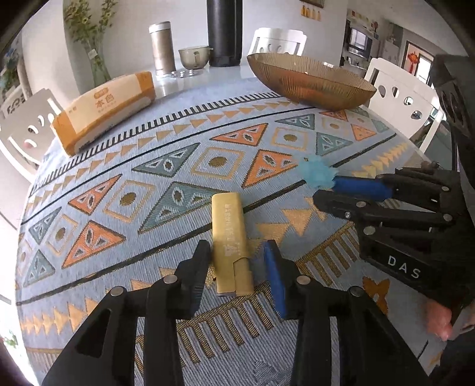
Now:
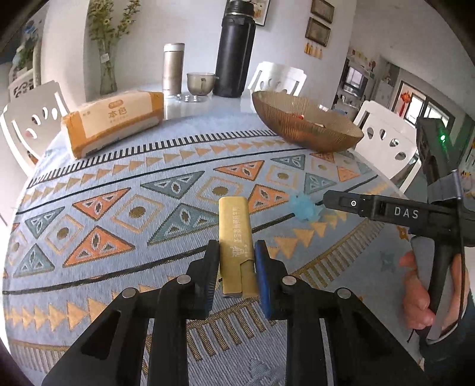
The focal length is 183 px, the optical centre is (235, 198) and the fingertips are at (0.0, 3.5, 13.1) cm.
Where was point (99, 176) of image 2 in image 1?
[92, 168]
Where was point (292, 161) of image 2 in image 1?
[300, 122]
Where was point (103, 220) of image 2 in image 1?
[96, 213]
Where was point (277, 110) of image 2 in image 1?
[276, 68]
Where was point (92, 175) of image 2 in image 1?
[86, 168]
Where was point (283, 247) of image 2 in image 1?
[294, 221]
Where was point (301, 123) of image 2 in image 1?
[305, 79]
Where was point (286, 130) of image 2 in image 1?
[290, 90]
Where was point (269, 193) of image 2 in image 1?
[275, 158]
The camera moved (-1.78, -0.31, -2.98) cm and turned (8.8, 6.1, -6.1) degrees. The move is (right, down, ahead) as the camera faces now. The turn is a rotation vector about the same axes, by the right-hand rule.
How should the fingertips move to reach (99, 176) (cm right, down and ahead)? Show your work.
Same point in image 1: (92, 168)
Lens distortion: too large to triangulate
Depth ≈ 20.4 cm
Right of the camera ≈ -19.1 cm
Down from the camera ≈ -3.1 cm
From the fingertips = (right, down, depth) - fingertips = (-19.1, -3.1, 20.4) - (0.0, 3.5, 13.1) = (-19.1, -6.6, 7.3) cm
Between the fingers? no
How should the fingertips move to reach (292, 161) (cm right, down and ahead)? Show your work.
Same point in image 1: (300, 122)
Lens distortion: too large to triangulate
Depth ≈ 29.7 cm
Right of the camera ≈ 9.7 cm
Down from the camera ≈ -6.2 cm
From the fingertips = (right, down, depth) - fingertips = (9.7, -6.2, 29.7) - (0.0, 3.5, 13.1) = (9.7, -9.7, 16.6) cm
Between the fingers? no
